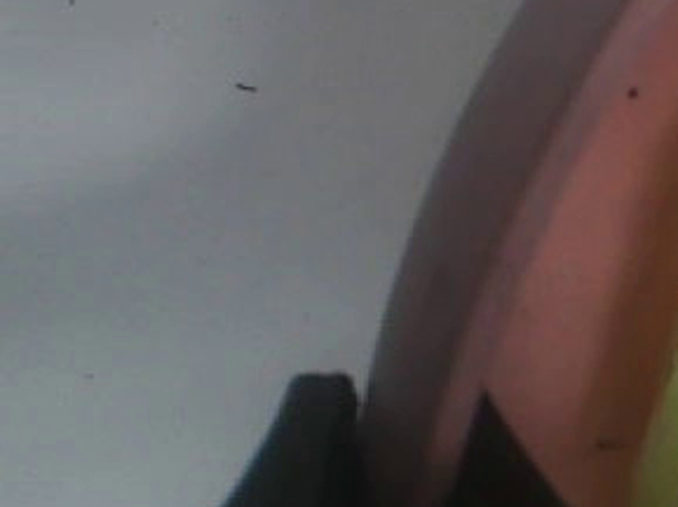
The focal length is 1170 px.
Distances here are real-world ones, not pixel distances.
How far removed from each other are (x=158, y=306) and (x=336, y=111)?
0.055 meters

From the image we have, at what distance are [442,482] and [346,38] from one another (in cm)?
15.2

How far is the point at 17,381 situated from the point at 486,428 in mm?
161

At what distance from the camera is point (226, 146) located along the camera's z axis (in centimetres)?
23.6

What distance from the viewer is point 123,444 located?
262 mm

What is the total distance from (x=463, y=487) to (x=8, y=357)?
165mm

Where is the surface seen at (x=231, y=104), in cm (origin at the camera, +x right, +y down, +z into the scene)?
(-2.1, -3.0, 23.2)

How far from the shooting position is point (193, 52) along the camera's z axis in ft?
0.735

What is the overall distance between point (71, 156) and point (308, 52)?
50 mm

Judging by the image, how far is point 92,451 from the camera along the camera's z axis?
0.851ft

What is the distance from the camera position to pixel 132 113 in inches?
8.88

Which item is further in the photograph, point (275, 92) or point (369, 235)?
point (369, 235)

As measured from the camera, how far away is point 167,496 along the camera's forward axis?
0.895 ft

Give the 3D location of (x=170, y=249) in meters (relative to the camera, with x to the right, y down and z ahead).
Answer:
(-0.035, -0.001, 0.243)

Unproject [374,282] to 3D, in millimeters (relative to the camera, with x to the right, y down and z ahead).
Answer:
(8, 7, 266)

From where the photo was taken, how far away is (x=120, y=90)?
0.222 metres

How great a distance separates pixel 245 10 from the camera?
22.4 cm

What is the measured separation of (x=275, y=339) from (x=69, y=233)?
55mm

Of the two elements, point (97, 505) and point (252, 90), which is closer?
point (252, 90)

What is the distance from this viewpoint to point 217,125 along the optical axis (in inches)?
9.18
